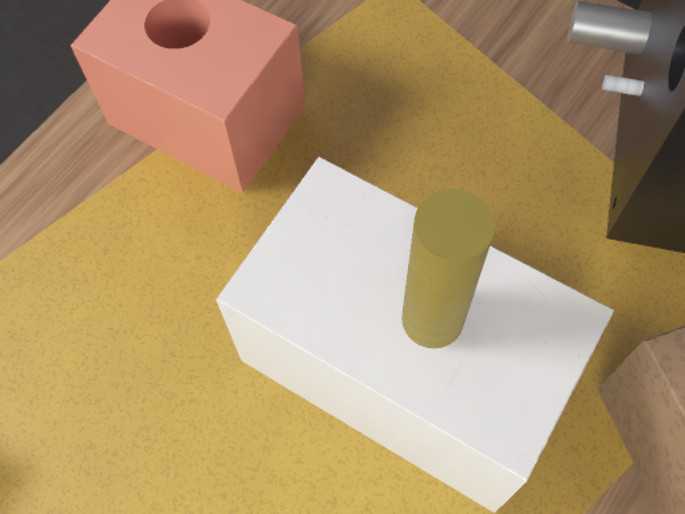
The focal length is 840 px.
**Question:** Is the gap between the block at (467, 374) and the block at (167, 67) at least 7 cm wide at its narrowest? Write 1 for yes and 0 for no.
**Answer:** 0

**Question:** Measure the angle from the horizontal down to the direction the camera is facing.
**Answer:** 65 deg

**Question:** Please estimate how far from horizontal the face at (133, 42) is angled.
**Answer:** 0 deg

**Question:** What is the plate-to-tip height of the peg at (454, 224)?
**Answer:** 7 cm

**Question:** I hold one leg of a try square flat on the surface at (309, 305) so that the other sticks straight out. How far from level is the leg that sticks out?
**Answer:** 90 deg

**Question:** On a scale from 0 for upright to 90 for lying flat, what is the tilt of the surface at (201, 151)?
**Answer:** 0 deg

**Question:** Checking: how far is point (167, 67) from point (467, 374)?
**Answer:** 17 cm

